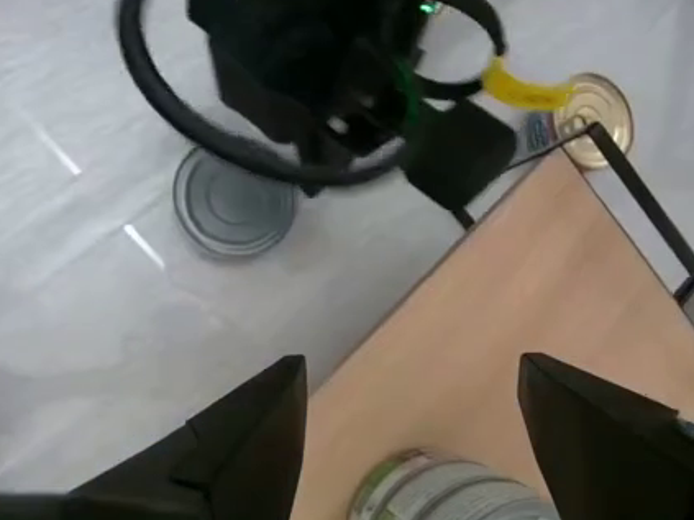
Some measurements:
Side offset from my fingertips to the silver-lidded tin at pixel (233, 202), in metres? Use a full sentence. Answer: Centering the tool tip on the silver-lidded tin at pixel (233, 202) calls for a sideways translation of 0.099 m left.
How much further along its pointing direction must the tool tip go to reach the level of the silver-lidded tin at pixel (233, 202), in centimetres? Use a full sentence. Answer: The remaining forward travel before the fingers are even with the silver-lidded tin at pixel (233, 202) is 27.1 cm.
